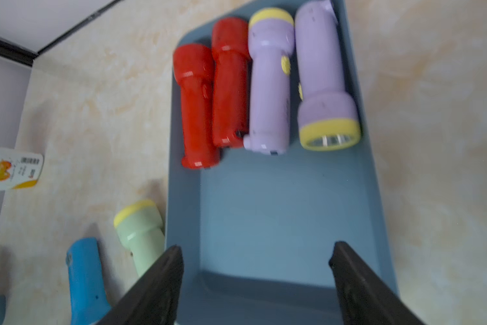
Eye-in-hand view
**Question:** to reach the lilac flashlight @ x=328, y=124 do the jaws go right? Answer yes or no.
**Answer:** Yes.

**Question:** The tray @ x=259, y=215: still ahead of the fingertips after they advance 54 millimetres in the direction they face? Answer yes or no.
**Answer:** Yes.

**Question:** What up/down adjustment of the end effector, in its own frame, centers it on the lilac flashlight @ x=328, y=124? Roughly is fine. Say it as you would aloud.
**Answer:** Up by twenty-three millimetres.

